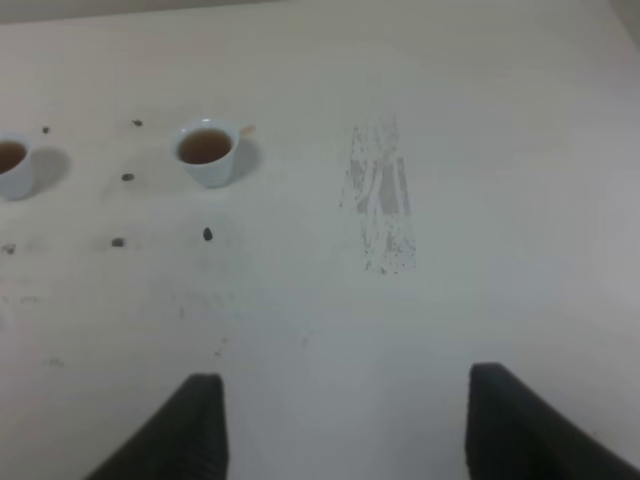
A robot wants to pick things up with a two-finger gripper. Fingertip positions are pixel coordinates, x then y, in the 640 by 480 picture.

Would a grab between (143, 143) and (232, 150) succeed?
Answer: No

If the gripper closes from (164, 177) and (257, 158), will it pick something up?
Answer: Yes

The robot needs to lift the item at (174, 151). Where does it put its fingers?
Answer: [[164, 178], [257, 154]]

